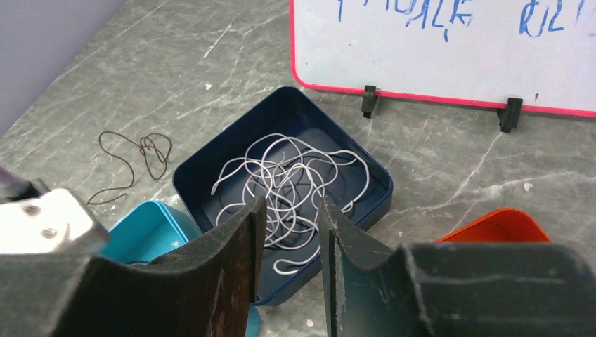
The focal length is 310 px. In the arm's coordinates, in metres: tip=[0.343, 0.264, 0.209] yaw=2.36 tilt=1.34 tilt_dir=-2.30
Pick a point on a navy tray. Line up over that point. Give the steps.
Navy tray: pixel (286, 114)
Going straight down, the gripper lands at: (337, 266)
Offset right in the picture ≈ -0.058 m
Offset up in the picture ≈ 0.193 m
Picture right, in the arm's axes = (cos(yaw), sin(yaw)) = (cos(2.36), sin(2.36)) = (-0.710, 0.704)
Picture up, in the arm's axes = (-sin(yaw), cos(yaw)) = (-0.704, -0.710)
Move = offset right × picture right + offset up × picture up = -0.058 × (-0.710, 0.704) + 0.193 × (-0.704, -0.710) = (-0.095, -0.178) m
New position = tip + move = (0.343, 0.264) + (-0.095, -0.178) = (0.248, 0.086) m
Length of the move = √((-0.095)² + (-0.178)²) = 0.202 m
Lined up before the move (within 0.02 m)? 0.202 ≥ 0.02, so no
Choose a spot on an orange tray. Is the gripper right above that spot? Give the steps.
Orange tray: pixel (505, 226)
Going straight down, the gripper lands at: (337, 266)
Offset right in the picture ≈ 0.165 m
Offset up in the picture ≈ 0.028 m
Picture right, in the arm's axes = (cos(yaw), sin(yaw)) = (cos(2.36), sin(2.36)) = (-0.710, 0.704)
Picture up, in the arm's axes = (-sin(yaw), cos(yaw)) = (-0.704, -0.710)
Move = offset right × picture right + offset up × picture up = 0.165 × (-0.710, 0.704) + 0.028 × (-0.704, -0.710) = (-0.137, 0.096) m
New position = tip + move = (0.343, 0.264) + (-0.137, 0.096) = (0.206, 0.360) m
Length of the move = √((-0.137)² + 0.096²) = 0.167 m
Lined up (within 0.02 m)? 0.167 ≥ 0.02, so no
